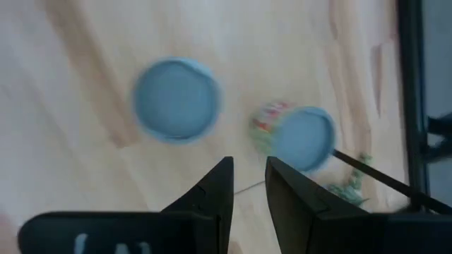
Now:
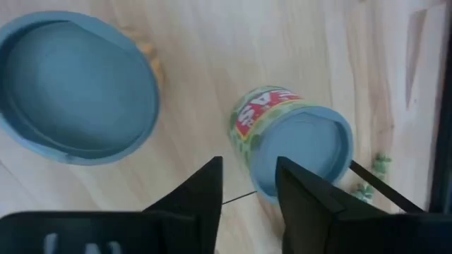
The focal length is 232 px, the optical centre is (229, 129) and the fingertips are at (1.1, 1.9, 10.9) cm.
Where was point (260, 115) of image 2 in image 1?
[274, 115]
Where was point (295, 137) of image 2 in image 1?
[298, 130]
